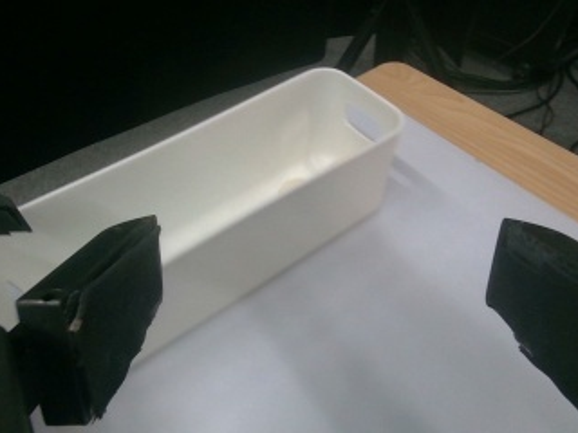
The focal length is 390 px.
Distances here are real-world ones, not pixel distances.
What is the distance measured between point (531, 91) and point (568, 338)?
1644mm

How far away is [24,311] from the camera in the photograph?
0.059 meters

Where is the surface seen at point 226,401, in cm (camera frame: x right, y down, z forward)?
(-4.1, 12.1, 25.6)

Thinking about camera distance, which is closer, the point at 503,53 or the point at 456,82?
the point at 503,53

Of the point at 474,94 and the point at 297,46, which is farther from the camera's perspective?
the point at 474,94

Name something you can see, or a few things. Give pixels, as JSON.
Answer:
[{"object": "bin", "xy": [264, 202]}]

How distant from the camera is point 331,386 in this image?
257mm

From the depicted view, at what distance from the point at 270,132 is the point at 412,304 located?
6.93 inches

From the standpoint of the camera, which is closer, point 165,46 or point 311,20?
point 165,46

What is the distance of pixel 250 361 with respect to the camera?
0.889ft

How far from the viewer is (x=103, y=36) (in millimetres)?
1015

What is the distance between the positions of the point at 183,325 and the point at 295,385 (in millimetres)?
86

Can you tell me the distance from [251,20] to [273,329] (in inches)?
44.55

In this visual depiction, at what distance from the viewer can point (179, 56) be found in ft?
3.787

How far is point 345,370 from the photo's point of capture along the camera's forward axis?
0.263m

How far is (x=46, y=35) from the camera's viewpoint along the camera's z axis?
948 mm

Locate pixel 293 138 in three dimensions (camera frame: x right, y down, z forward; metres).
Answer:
(0.004, -0.070, 0.349)

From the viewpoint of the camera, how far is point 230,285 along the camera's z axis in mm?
271
